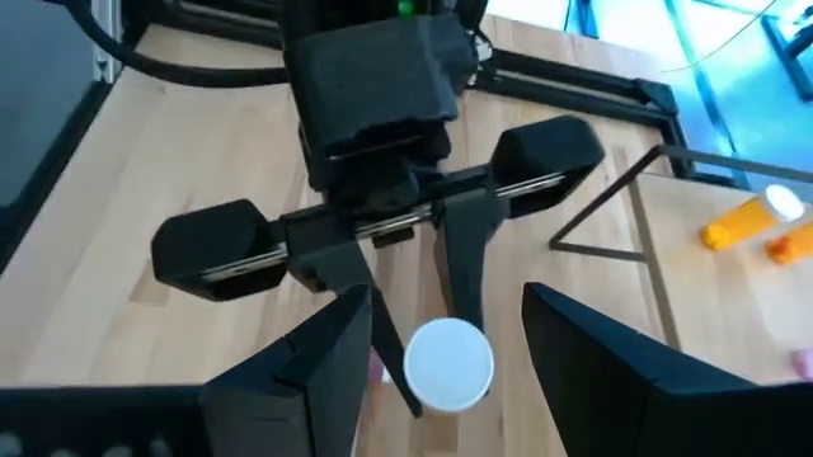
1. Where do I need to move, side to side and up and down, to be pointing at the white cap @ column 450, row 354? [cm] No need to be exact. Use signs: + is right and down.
(0, 2)
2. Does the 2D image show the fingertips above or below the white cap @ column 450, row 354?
above
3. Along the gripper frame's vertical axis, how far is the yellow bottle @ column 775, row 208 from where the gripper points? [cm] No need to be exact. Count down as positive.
3
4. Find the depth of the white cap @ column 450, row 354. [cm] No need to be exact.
12
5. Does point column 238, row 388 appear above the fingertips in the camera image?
no
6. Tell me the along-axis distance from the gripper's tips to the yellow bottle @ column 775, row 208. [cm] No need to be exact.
17
